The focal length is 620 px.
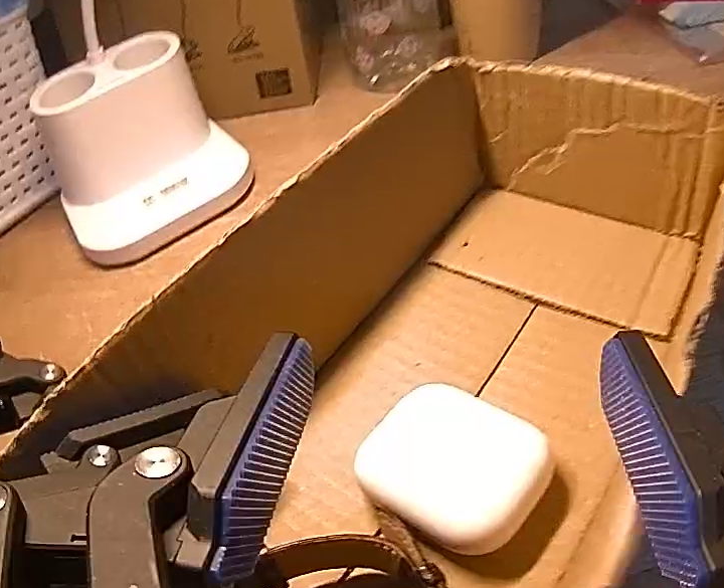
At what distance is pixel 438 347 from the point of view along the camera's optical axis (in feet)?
0.742

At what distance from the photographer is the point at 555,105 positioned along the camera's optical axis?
232mm

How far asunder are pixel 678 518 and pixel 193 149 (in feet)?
1.031

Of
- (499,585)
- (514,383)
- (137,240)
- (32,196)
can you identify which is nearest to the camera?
(499,585)

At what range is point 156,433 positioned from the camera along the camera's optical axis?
161 millimetres

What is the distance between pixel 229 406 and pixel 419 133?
0.167 metres

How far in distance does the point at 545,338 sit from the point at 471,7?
0.226 m

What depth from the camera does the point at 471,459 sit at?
0.169 meters

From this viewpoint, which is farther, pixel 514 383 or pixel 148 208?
pixel 148 208

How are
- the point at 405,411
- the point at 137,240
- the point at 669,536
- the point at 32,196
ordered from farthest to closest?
the point at 32,196, the point at 137,240, the point at 405,411, the point at 669,536

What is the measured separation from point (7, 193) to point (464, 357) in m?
0.282

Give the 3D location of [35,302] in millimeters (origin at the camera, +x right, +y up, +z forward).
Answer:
(-169, -11, 290)

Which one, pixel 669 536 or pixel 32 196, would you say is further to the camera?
pixel 32 196

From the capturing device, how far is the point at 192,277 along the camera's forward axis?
177mm

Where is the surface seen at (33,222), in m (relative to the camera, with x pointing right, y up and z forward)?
(-0.200, 0.034, 0.337)

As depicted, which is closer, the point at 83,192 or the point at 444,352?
the point at 444,352

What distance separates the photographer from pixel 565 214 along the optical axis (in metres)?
0.258

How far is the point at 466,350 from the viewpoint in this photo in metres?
0.223

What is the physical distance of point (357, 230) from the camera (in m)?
0.227

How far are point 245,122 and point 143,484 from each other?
12.92 inches

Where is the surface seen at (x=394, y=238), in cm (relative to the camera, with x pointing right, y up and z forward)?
(1.3, 2.2, 24.4)

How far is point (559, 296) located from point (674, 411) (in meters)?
0.144

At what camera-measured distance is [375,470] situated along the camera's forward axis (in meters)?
0.177
